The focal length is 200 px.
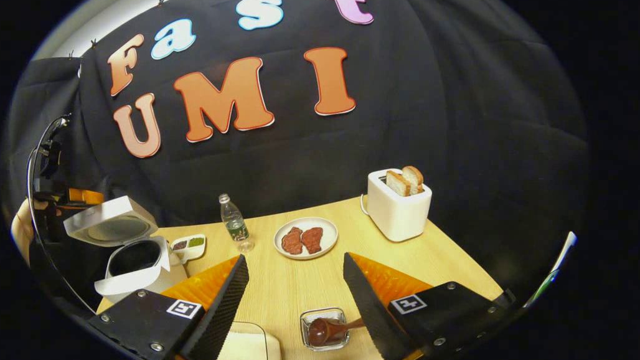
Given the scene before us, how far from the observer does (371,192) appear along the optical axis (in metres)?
0.597

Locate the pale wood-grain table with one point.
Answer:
(451,265)

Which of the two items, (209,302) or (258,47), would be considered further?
(258,47)

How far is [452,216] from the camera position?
31.73 inches

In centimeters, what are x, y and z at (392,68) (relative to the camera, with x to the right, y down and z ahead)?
(32.0, -50.9, 65.8)

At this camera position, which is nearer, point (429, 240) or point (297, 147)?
point (429, 240)

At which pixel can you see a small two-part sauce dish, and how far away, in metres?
(188,245), 0.564 metres

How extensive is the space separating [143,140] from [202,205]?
1.446 feet

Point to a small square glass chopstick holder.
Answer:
(325, 313)

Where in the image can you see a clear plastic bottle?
[232, 218]

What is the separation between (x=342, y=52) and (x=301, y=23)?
21.1cm

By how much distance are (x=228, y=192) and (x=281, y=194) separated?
0.221m

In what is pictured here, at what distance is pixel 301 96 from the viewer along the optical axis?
0.656 metres

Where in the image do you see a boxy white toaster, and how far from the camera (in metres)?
(398, 215), 0.459 metres

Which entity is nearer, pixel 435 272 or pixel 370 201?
pixel 435 272

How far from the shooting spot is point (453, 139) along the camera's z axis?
2.465ft

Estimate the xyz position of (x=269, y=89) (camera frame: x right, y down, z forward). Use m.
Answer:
(-0.171, -0.367, 0.624)

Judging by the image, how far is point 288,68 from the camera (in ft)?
1.979

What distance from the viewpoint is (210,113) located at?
2.013 feet

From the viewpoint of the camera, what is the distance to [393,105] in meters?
0.725

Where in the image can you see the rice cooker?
(137, 276)

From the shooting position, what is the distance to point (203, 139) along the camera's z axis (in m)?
0.651

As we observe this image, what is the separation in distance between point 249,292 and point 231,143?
1.902 ft
